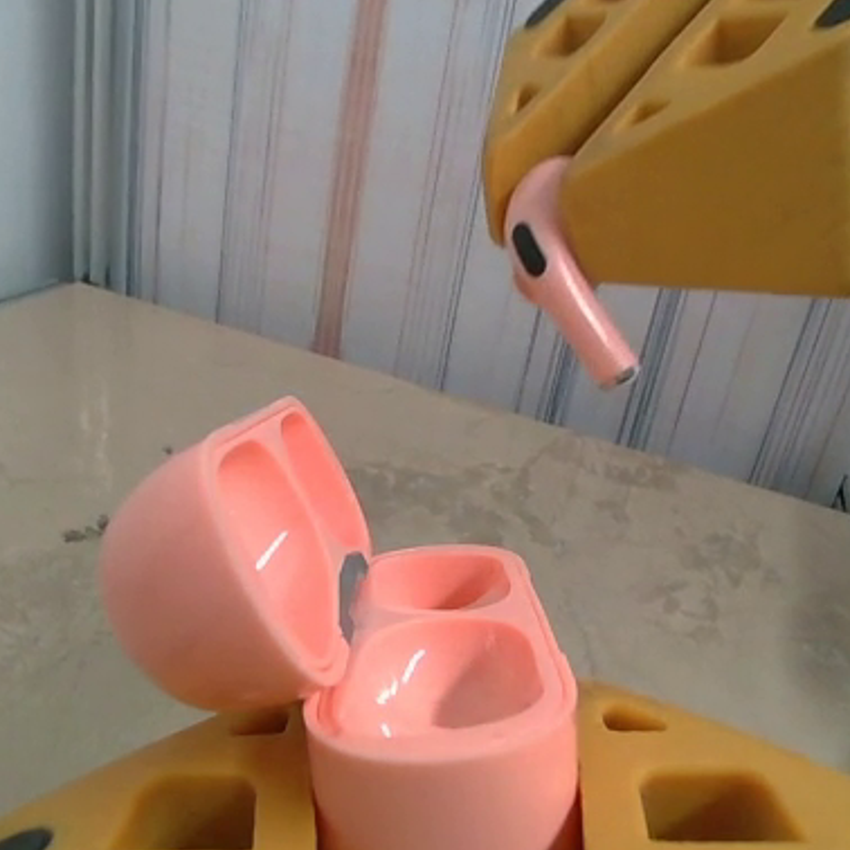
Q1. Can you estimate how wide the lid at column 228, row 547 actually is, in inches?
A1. 0.9 inches

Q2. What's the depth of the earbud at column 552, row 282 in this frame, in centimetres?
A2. 11.4 centimetres

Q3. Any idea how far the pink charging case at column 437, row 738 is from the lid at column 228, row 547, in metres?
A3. 0.020 metres

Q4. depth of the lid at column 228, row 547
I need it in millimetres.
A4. 65 millimetres

